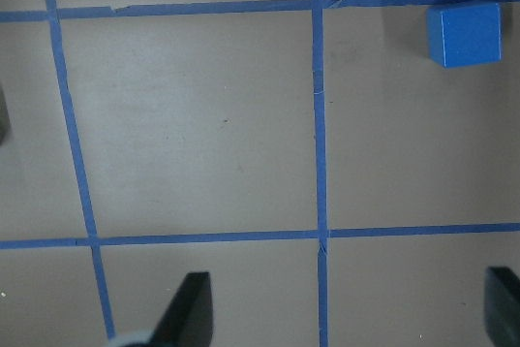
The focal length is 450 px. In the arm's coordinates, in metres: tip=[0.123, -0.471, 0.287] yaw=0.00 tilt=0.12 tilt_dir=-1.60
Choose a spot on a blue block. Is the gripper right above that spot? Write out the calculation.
Blue block: at (463, 30)
Where the gripper would land: (325, 112)
Offset right in the image ≈ 0.115 m
Offset up in the image ≈ 0.080 m
Image right, in the arm's axes = (cos(yaw), sin(yaw)) = (cos(0.00), sin(0.00)) = (1.000, 0.000)
Image up, in the arm's axes = (-sin(yaw), cos(yaw)) = (0.000, 1.000)
Move = offset right × image right + offset up × image up = 0.115 × (1.000, 0.000) + 0.080 × (0.000, 1.000) = (0.115, 0.080) m
Target = tip + move = (0.123, -0.471) + (0.115, 0.080) = (0.238, -0.391) m
Length of the move = √(0.115² + 0.080²) = 0.140 m
Lined up (within 0.02 m)? 0.140 ≥ 0.02, so no
